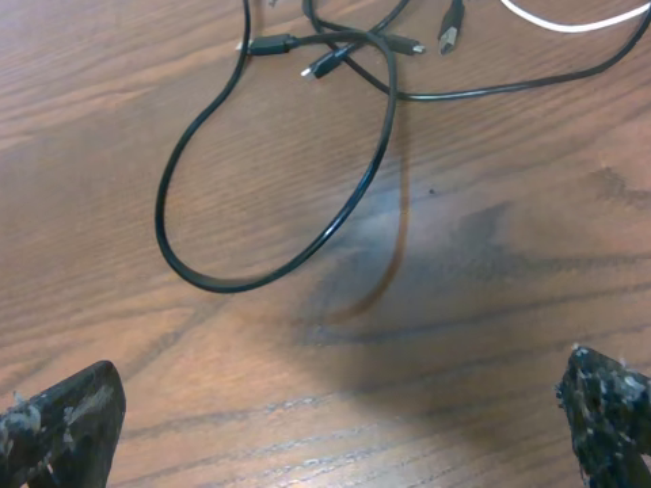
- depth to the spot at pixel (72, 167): 31.6 centimetres
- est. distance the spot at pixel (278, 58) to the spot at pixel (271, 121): 5.5 centimetres
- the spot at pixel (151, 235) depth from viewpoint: 27.7 centimetres
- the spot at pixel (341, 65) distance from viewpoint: 29.5 centimetres
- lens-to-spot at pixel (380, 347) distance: 21.9 centimetres
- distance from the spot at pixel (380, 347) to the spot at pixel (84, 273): 19.1 centimetres
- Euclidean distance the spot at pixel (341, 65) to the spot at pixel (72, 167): 20.4 centimetres
